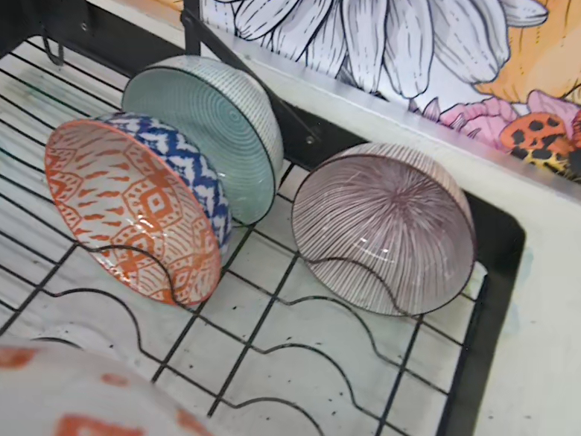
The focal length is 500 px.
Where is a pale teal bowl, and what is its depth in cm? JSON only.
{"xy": [216, 125], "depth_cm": 29.5}
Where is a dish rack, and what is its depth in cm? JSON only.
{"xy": [506, 263], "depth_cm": 32.2}
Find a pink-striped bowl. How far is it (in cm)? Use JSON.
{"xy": [387, 229], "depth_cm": 34.8}
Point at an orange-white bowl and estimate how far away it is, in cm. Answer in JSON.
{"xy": [130, 218], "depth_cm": 33.2}
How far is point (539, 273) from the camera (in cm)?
39.2
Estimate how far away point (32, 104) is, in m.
0.394
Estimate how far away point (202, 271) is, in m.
0.310
